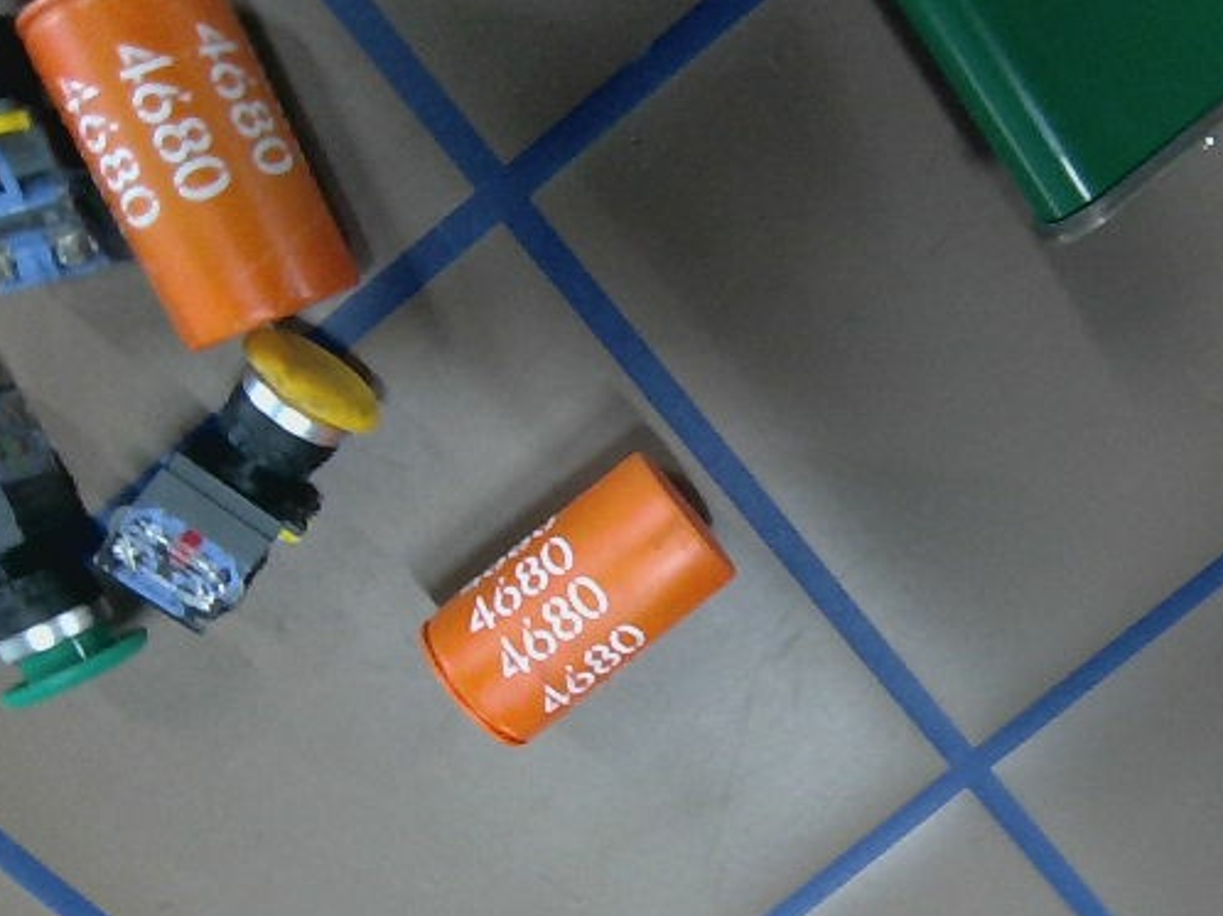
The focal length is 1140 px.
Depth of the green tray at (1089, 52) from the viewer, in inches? Approximately 10 inches
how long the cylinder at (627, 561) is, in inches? Approximately 3 inches
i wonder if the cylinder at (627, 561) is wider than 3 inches Nope
